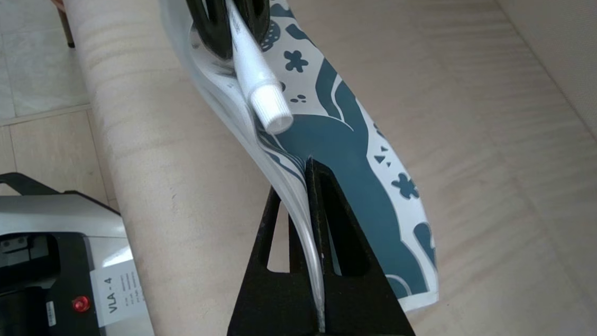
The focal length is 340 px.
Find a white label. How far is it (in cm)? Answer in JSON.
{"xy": [115, 282], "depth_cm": 64.6}
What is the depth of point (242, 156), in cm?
20.6
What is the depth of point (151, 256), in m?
0.174
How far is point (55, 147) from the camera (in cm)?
98.2
